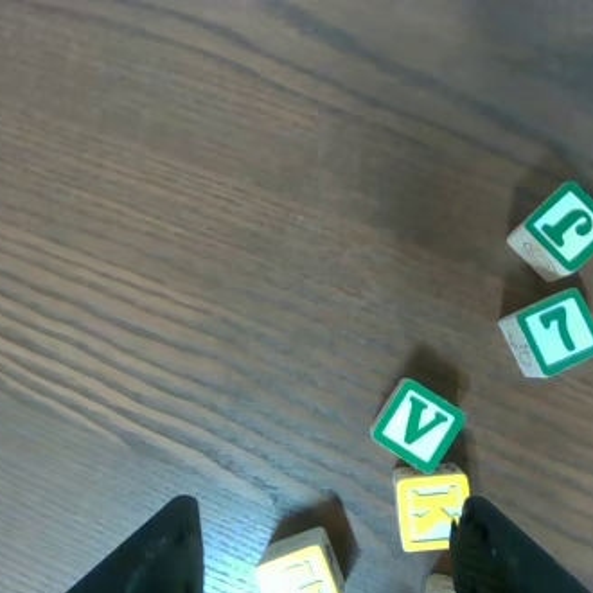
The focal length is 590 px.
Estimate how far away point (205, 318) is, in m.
0.288
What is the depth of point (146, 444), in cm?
28.4
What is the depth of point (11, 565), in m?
0.283
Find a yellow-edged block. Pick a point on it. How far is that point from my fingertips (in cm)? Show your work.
Where the fingertips would meet: at (316, 530), depth ≈ 9.5 cm
Yellow-edged block: at (432, 495), depth ≈ 24.5 cm
Ahead = object depth - fingertip depth = 24.5 - 9.5 = 15.0 cm
Right of the fingertips ≈ 4.7 cm
Down from the fingertips ≈ 3.8 cm
Straight-line distance = √(ahead² + right² + down²) = √(15.0² + 4.7² + 3.8²) = 16.2 cm
